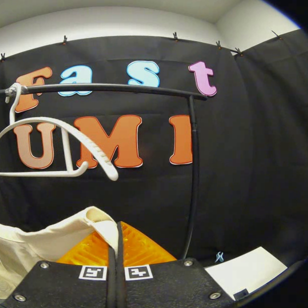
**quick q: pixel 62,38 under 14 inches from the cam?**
No.

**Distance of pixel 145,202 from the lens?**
37.4 inches.

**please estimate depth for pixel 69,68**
32.8 inches.

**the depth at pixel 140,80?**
35.5 inches.

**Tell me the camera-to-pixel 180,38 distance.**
37.5 inches.

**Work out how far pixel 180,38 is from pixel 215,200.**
55.8 inches.

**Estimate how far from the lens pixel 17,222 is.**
29.6 inches.

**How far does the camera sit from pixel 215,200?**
42.4 inches.

